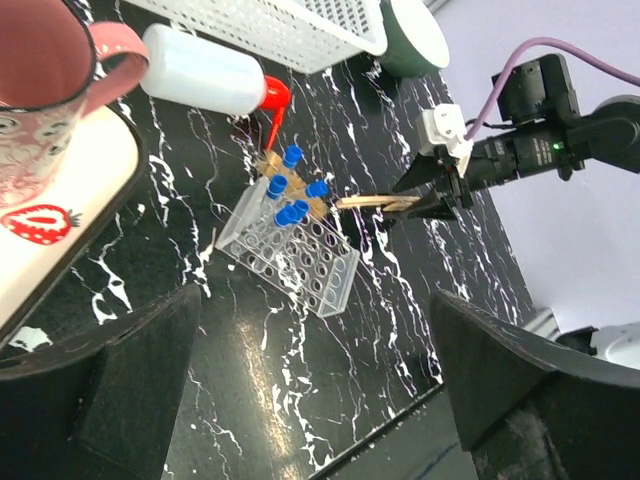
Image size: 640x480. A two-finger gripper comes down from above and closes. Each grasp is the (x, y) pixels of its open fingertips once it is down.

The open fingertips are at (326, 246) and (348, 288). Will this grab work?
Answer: Yes

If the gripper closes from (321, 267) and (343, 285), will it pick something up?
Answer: Yes

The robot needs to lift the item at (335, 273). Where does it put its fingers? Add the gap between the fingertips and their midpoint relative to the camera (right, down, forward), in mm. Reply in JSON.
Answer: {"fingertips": [[310, 273], [350, 294]], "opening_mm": 57, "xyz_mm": [10, 43, 414]}

